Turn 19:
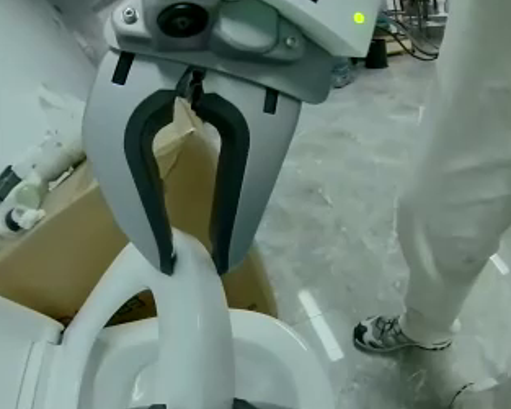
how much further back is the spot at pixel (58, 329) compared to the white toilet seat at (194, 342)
The spot at pixel (58, 329) sits 27.2 centimeters further back.
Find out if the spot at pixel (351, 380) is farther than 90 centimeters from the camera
No
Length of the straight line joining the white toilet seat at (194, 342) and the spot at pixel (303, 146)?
Approximately 149.8 centimeters.
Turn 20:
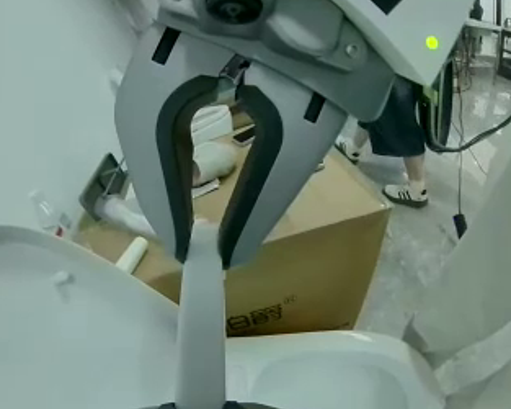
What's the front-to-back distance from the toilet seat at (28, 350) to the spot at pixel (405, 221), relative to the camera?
By about 110.4 centimeters.
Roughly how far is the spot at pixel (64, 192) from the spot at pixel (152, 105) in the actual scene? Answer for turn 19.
Roughly 44.5 centimeters.
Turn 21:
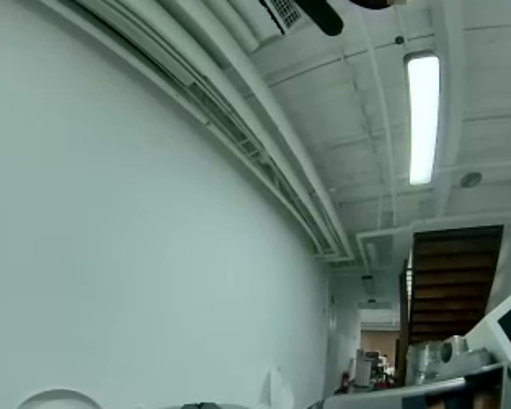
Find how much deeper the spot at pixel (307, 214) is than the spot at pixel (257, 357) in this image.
The gap is 117.3 centimeters.
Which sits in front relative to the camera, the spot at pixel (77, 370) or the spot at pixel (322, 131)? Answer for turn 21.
The closer one is the spot at pixel (77, 370).
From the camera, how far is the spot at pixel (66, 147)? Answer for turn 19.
Depth: 53.6 centimeters.
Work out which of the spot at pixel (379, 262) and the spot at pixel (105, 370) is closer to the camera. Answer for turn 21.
The closer one is the spot at pixel (105, 370).
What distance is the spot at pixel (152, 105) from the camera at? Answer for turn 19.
It's roughly 10.7 centimeters from the lens.
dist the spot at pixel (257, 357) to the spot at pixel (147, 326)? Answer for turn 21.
Looks like 115.9 centimeters.
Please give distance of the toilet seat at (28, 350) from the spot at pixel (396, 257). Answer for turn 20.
About 132.4 centimeters apart.
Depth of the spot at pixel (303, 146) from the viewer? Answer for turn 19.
Looks like 150.8 centimeters.
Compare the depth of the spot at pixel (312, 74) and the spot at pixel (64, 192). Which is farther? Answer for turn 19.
It's the spot at pixel (64, 192).
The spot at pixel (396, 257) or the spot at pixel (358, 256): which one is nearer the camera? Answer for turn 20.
Going with the spot at pixel (358, 256).
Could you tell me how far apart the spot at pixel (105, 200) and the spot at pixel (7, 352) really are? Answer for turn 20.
Around 56.9 centimeters.
